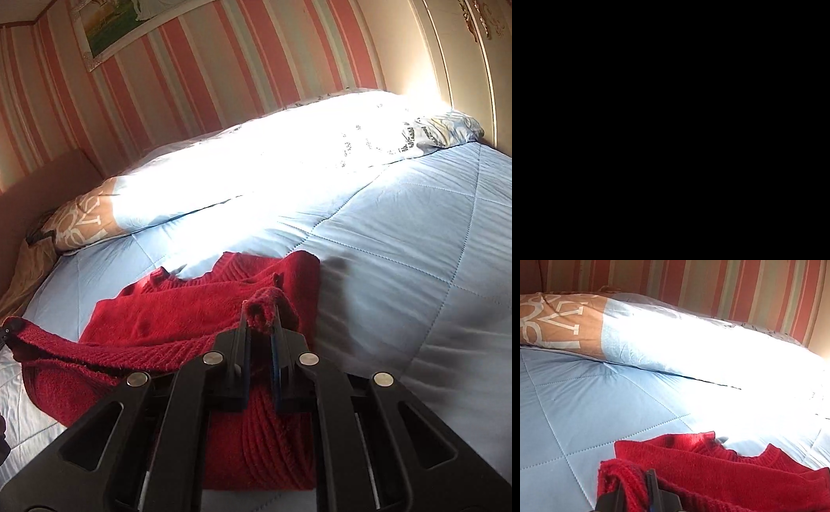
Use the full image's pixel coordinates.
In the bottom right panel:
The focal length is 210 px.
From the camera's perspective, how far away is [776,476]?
316 millimetres

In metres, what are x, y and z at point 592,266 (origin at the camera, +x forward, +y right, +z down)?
(1.339, -0.556, -0.927)

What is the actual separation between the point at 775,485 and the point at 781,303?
5.066 ft

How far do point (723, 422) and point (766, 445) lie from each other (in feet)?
0.368

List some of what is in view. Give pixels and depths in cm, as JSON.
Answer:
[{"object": "pillows", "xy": [552, 320], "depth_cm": 59.7}, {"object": "red sweater", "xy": [733, 480], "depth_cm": 29.5}]

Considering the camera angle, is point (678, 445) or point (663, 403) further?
point (663, 403)

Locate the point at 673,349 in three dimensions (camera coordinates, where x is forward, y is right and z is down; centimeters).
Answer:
(62.6, -0.2, -10.9)

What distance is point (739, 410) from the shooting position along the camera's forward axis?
1.817 ft

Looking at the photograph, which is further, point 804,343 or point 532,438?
point 804,343

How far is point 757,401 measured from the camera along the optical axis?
62.6cm

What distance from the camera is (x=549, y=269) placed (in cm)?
131.8

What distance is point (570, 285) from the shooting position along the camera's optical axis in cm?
139.3

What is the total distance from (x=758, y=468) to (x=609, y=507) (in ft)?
1.012

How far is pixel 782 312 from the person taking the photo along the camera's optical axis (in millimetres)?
1458

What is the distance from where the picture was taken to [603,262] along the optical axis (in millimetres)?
1334

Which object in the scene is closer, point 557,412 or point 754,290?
point 557,412

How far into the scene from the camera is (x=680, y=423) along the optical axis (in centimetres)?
43.7

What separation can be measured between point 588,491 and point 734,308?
1.532 metres
